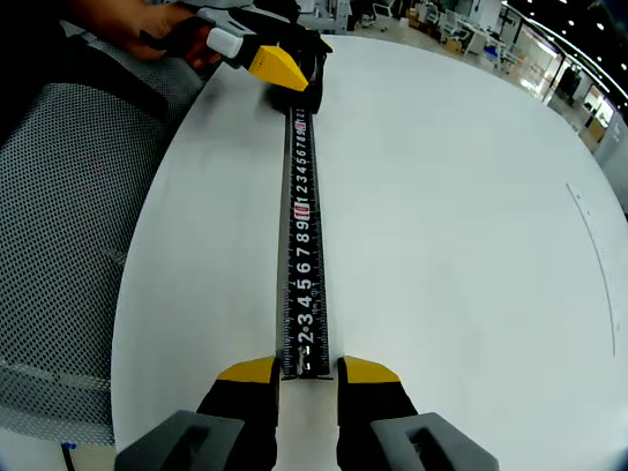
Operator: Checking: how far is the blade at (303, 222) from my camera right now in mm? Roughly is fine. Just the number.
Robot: 155
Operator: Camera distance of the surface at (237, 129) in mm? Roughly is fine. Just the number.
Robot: 215
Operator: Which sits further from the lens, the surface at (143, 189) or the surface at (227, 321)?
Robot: surface at (143, 189)
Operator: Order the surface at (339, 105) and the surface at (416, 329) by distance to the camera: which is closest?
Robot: surface at (416, 329)
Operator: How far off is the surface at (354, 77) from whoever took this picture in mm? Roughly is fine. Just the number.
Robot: 277
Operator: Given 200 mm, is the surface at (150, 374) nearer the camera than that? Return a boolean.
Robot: True
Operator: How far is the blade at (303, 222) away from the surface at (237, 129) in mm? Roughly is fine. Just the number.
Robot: 132
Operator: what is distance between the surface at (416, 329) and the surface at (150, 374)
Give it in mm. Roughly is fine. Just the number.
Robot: 173
